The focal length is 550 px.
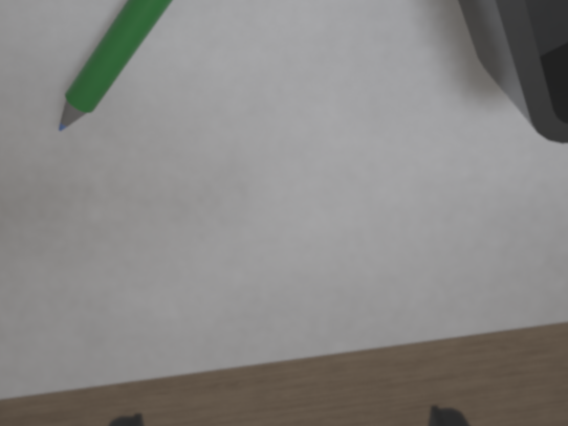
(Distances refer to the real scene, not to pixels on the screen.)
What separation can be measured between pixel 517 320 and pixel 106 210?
0.853ft

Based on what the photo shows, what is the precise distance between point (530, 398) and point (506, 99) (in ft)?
6.028

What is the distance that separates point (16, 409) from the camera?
157.9 centimetres

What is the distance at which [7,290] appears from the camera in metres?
0.292

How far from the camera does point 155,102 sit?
0.751ft

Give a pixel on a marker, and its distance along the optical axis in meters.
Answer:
[123,39], 0.198 meters

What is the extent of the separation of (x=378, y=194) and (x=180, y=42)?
0.119 metres

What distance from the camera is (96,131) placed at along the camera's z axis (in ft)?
0.773

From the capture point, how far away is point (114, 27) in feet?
0.649

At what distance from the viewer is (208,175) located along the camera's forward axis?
255 millimetres

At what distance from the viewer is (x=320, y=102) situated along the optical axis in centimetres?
23.5

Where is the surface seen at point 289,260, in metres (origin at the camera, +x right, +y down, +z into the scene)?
(0.003, 0.026, 0.295)

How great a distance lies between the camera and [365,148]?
0.253 metres

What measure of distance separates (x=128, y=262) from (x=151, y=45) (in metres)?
0.120

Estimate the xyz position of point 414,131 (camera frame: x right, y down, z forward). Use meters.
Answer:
(0.060, -0.037, 0.249)
